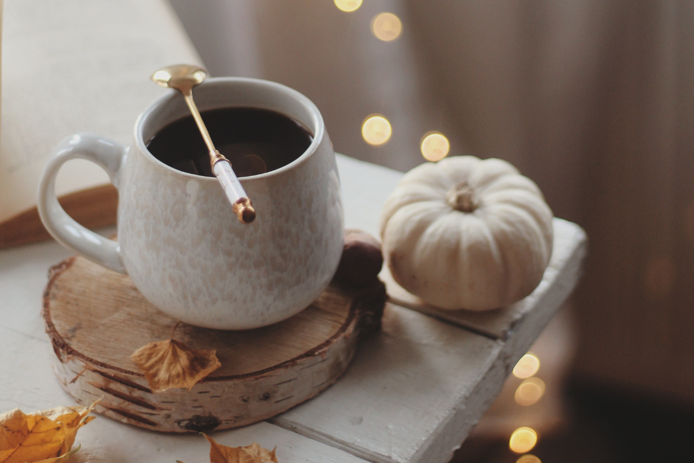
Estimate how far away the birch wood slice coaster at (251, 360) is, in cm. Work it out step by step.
Edges: (42, 300), (378, 328)
Real size ≈ 15.6 cm
Apparent size = √((378 − 42)² + (328 − 300)²) = 337 px
Focal length ≈ 1490 px
Distance from the camera = focal length × real size / apparent size = 1490 × 15.6 / 337 = 69.0 cm
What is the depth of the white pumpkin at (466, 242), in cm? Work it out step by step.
Edges: (380, 232), (553, 232)
Real size ≈ 8.4 cm
Apparent size = 553 − 380 = 173 px
Distance from the camera = focal length × real size / apparent size = 1490 × 8.4 / 173 = 72.3 cm
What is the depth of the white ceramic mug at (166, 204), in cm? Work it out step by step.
Edges: (37, 206), (343, 206)
Real size ≈ 13.5 cm
Apparent size = 343 − 37 = 306 px
Distance from the camera = focal length × real size / apparent size = 1490 × 13.5 / 306 = 65.7 cm
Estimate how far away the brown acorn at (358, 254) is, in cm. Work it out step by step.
Edges: (367, 233), (354, 286)
Real size ≈ 2.7 cm
Apparent size = √((367 − 354)² + (286 − 233)²) = 55 px
Distance from the camera = focal length × real size / apparent size = 1490 × 2.7 / 55 = 73.1 cm
